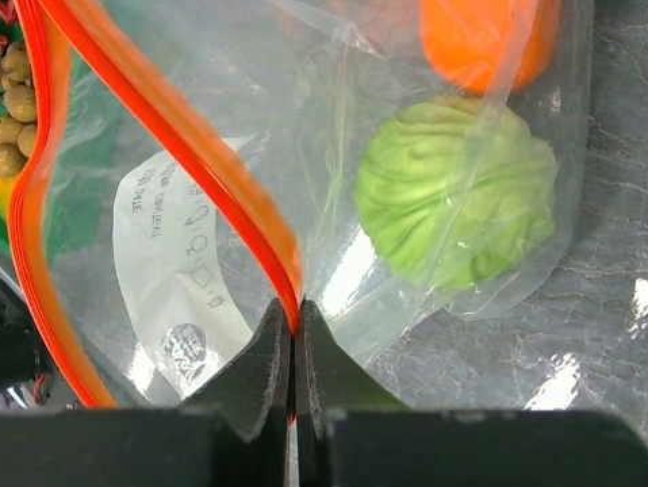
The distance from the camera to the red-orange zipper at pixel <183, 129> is 4.8 inches.
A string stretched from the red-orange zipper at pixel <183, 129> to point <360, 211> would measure 6.3 inches.
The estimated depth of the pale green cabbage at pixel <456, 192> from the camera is 9.3 inches.
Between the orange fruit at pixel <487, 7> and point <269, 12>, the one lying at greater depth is point <269, 12>.
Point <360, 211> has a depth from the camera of 10.7 inches.
